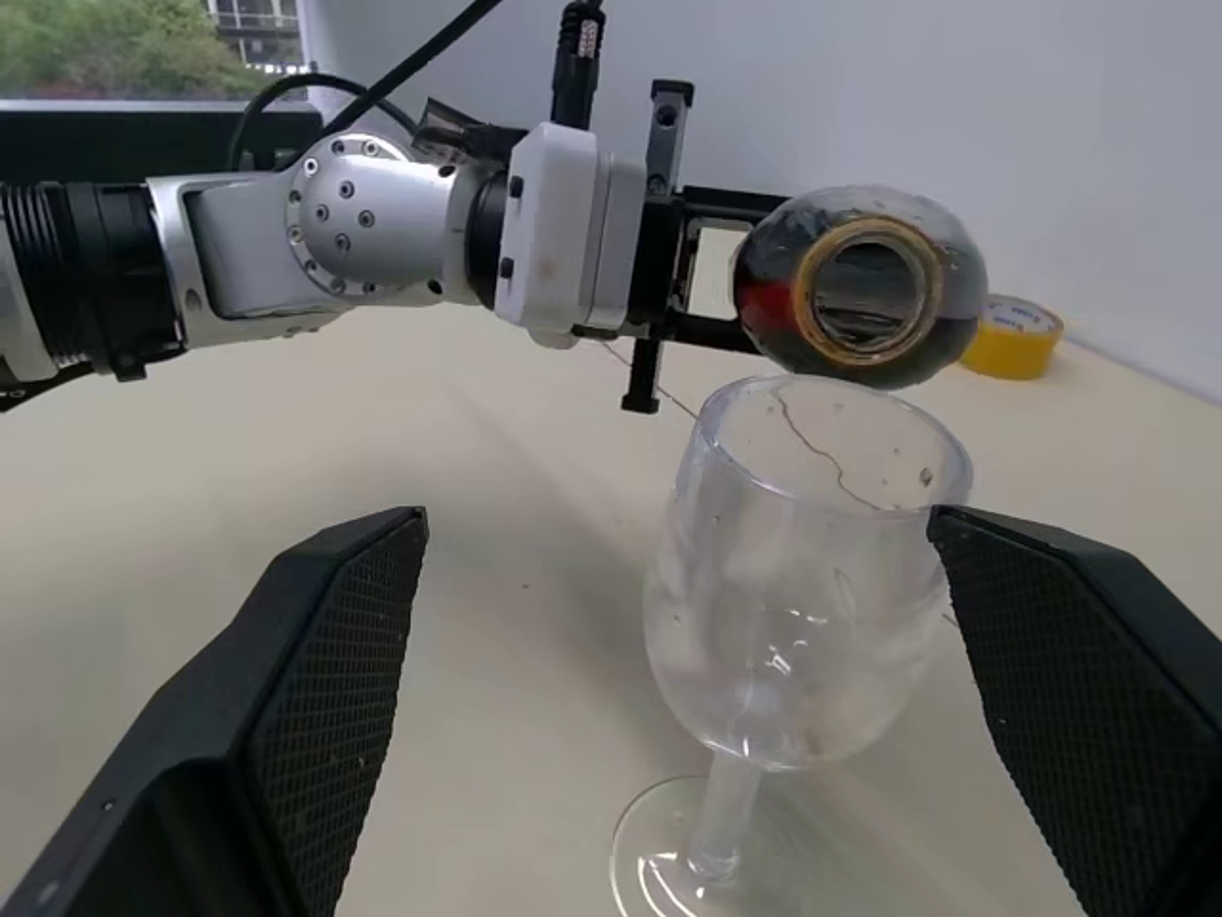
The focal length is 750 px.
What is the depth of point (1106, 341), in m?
0.63
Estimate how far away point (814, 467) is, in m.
0.19
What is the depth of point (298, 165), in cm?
26.5
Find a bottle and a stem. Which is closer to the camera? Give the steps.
Bottle: pixel (812, 285), depth: about 19.3 cm
Stem: pixel (722, 822), depth: about 24.9 cm
Depths: 19.3 < 24.9
Closer: bottle
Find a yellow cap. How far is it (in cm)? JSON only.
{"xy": [1016, 339], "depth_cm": 56.5}
